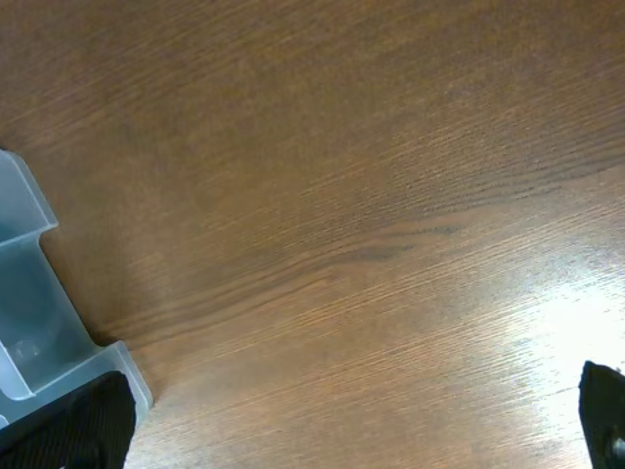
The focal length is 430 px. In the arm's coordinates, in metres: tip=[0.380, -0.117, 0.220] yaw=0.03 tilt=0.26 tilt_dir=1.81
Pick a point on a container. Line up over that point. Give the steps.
Container: pixel (12, 352)
Where the gripper would land: (356, 231)
Error right in the picture ≈ -0.207 m
Error up in the picture ≈ -0.065 m
Picture right, in the arm's axes = (cos(yaw), sin(yaw)) = (cos(0.03), sin(0.03)) = (1.000, 0.030)
Picture up, in the arm's axes = (-sin(yaw), cos(yaw)) = (-0.030, 1.000)
Move = error right × picture right + error up × picture up = -0.207 × (1.000, 0.030) + (-0.065) × (-0.030, 1.000) = (-0.205, -0.071) m
Goal = tip + move = (0.380, -0.117) + (-0.205, -0.071) = (0.175, -0.188) m
Distance to move = √((-0.205)² + (-0.071)²) = 0.217 m
Lined up before moving (within 0.02 m)? 0.217 ≥ 0.02, so no
